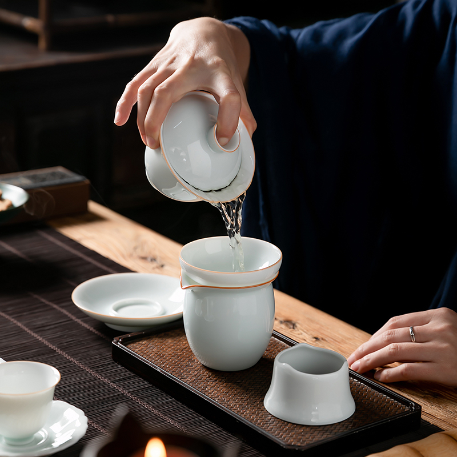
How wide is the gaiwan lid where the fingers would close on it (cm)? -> 8 cm
